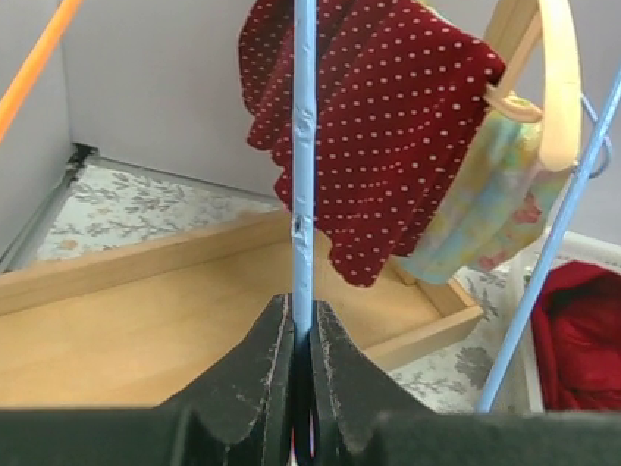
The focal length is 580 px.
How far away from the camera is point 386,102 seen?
1.343 ft

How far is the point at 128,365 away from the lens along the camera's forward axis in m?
0.60

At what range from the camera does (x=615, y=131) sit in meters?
0.76

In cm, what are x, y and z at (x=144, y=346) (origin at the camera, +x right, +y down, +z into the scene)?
(-17.8, 12.2, 61.5)

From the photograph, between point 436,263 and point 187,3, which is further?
point 187,3

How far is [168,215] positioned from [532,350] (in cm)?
47.7

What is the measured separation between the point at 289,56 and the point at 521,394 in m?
0.40

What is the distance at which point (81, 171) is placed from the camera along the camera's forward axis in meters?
0.81

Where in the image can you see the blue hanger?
(301,105)

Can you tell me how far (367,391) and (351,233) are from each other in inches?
13.57

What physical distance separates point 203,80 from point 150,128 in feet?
0.38

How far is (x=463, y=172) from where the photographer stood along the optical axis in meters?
0.46

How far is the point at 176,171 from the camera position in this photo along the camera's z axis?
2.784ft

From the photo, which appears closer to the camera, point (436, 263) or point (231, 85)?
point (436, 263)

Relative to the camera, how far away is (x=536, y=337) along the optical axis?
2.002 ft

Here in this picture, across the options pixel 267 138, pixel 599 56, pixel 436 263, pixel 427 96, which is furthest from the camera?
pixel 599 56

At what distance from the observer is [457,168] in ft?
1.36

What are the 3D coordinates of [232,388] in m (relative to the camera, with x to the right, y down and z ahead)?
(-0.012, 0.023, 0.086)
